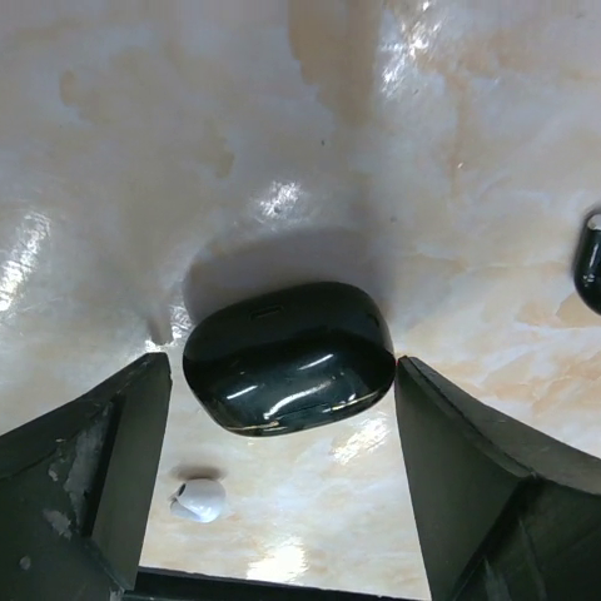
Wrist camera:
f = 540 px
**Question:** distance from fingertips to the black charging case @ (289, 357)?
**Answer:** 2.0 centimetres

